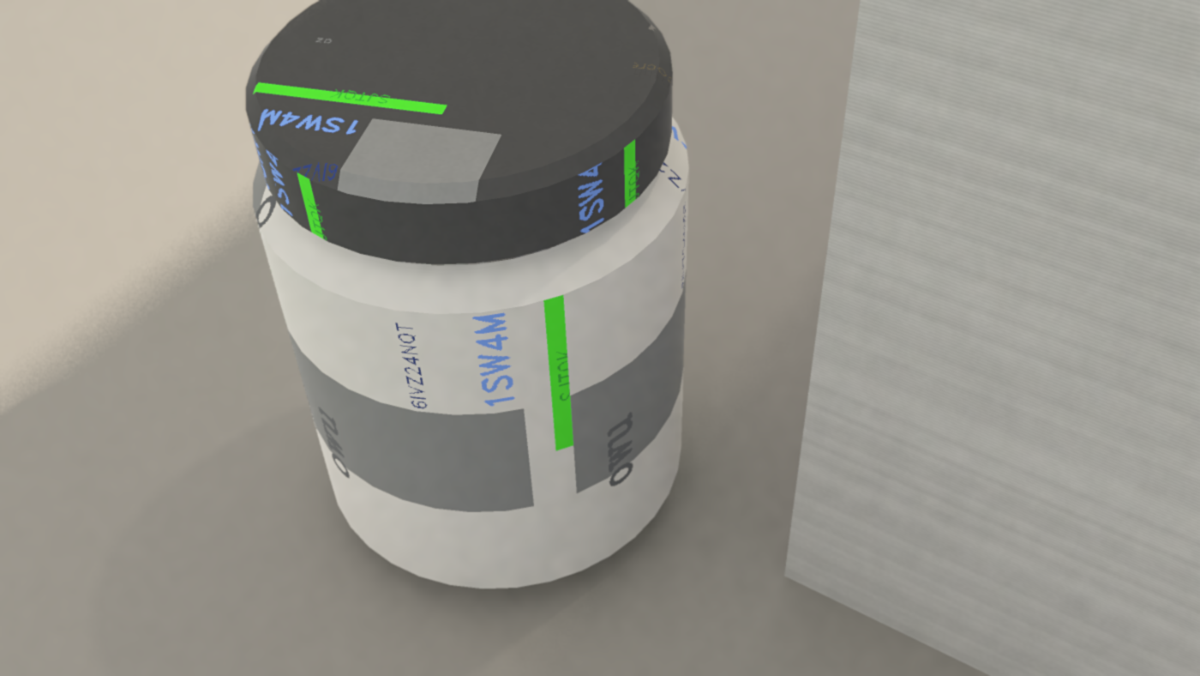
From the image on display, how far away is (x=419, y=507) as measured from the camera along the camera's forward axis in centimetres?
21.7

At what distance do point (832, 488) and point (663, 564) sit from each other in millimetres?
42

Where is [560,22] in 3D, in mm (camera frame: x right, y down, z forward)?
(-6, -50, 200)

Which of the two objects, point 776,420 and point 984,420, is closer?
point 984,420

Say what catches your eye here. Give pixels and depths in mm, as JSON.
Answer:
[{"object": "jar", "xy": [480, 272], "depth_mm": 182}]

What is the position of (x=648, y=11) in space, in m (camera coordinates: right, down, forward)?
(0.015, -0.100, 0.385)

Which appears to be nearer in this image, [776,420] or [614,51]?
[614,51]

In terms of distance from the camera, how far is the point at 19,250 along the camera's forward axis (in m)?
0.313

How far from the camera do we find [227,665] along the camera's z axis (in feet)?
0.749

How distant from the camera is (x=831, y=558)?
22.7cm

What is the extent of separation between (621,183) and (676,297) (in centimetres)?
3.5

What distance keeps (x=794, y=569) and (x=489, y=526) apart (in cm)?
5.9

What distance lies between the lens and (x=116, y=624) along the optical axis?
0.235 metres

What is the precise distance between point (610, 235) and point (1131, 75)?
7.6 cm

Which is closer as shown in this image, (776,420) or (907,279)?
(907,279)

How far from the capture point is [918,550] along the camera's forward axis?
21.2 centimetres

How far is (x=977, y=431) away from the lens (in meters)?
0.187

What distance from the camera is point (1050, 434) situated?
0.589ft
